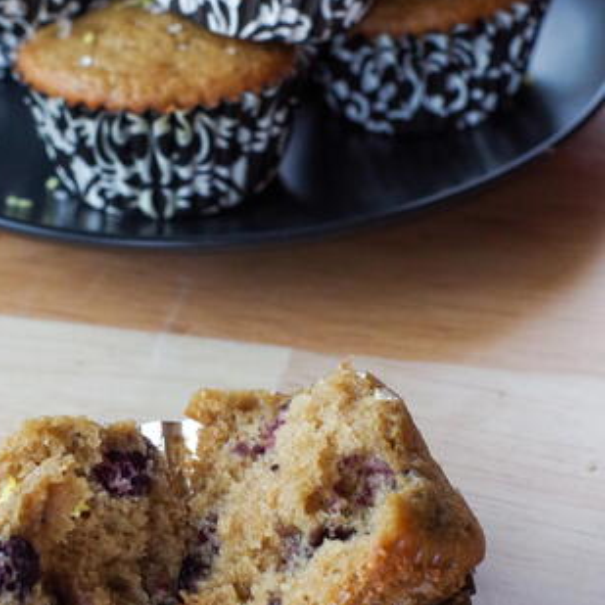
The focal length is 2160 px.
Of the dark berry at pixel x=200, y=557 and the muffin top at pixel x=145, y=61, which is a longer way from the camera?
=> The muffin top
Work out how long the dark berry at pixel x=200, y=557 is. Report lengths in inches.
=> 0.5 inches
